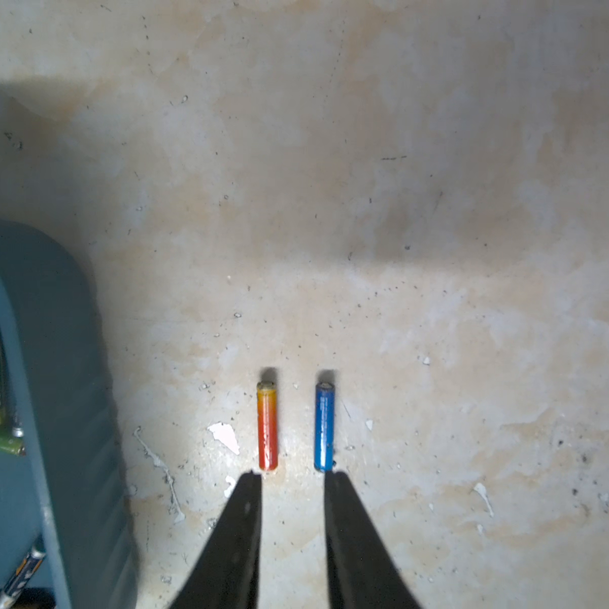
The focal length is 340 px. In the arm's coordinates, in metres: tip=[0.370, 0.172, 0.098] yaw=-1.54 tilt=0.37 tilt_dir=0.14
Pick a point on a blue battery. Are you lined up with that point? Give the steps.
Blue battery: at (325, 427)
Going straight down, the gripper lands at: (284, 385)
Error right in the image ≈ 0.021 m
Error up in the image ≈ -0.017 m
Image right, in the arm's axes = (cos(yaw), sin(yaw)) = (cos(-1.54), sin(-1.54)) = (0.031, -1.000)
Image up, in the arm's axes = (-sin(yaw), cos(yaw)) = (1.000, 0.031)
Move = error right · image right + error up · image up = 0.021 · (0.031, -1.000) + (-0.017) · (1.000, 0.031) = (-0.016, -0.022) m
Goal = tip + move = (0.370, 0.172) + (-0.016, -0.022) = (0.354, 0.150) m
Length of the move = √((-0.016)² + (-0.022)²) = 0.027 m
Lined up (within 0.02 m)? 0.027 ≥ 0.02, so no
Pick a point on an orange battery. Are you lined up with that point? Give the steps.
Orange battery: at (268, 427)
Going straight down, the gripper lands at: (284, 385)
Error right in the image ≈ -0.008 m
Error up in the image ≈ -0.018 m
Image right, in the arm's axes = (cos(yaw), sin(yaw)) = (cos(-1.54), sin(-1.54)) = (0.031, -1.000)
Image up, in the arm's axes = (-sin(yaw), cos(yaw)) = (1.000, 0.031)
Move = error right · image right + error up · image up = -0.008 · (0.031, -1.000) + (-0.018) · (1.000, 0.031) = (-0.018, 0.007) m
Goal = tip + move = (0.370, 0.172) + (-0.018, 0.007) = (0.352, 0.179) m
Length of the move = √((-0.018)² + 0.007²) = 0.019 m
Lined up (within 0.02 m)? 0.019 < 0.02, so yes
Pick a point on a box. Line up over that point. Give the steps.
Box: at (65, 368)
Going straight down, the gripper lands at: (284, 385)
Error right in the image ≈ -0.088 m
Error up in the image ≈ 0.020 m
Image right, in the arm's axes = (cos(yaw), sin(yaw)) = (cos(-1.54), sin(-1.54)) = (0.031, -1.000)
Image up, in the arm's axes = (-sin(yaw), cos(yaw)) = (1.000, 0.031)
Move = error right · image right + error up · image up = -0.088 · (0.031, -1.000) + 0.020 · (1.000, 0.031) = (0.017, 0.089) m
Goal = tip + move = (0.370, 0.172) + (0.017, 0.089) = (0.387, 0.261) m
Length of the move = √(0.017² + 0.089²) = 0.091 m
Already lined up (within 0.02 m)? 0.091 ≥ 0.02, so no
